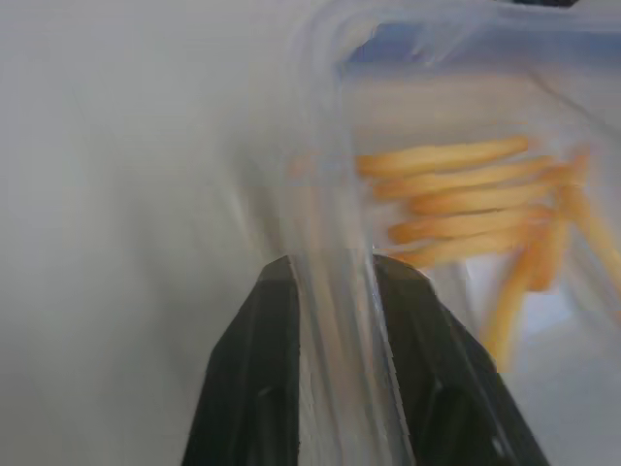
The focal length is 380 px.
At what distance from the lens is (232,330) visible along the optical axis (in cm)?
7.0

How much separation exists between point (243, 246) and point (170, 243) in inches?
0.94

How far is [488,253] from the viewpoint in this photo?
13.7 centimetres

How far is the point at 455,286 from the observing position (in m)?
0.132

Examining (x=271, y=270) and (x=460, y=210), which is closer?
(x=271, y=270)

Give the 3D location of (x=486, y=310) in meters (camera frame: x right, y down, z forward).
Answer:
(0.062, 0.027, 0.134)

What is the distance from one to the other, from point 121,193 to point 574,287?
168mm

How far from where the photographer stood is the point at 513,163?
0.151 m

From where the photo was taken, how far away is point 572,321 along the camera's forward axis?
0.480 feet

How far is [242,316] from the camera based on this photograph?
0.072 metres

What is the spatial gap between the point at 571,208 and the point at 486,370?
120 millimetres

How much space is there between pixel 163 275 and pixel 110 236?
0.78 inches

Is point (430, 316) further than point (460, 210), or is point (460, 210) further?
point (460, 210)

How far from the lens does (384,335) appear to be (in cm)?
8.7

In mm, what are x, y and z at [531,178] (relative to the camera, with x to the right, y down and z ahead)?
(88, -22, 151)

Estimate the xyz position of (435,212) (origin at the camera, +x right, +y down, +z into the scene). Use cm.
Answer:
(4.4, -0.8, 13.6)

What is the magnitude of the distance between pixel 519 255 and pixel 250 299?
0.362 feet

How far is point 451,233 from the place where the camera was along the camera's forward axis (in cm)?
13.6

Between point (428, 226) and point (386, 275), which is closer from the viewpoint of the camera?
point (386, 275)

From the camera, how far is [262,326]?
0.229 feet

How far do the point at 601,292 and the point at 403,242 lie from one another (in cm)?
8.7
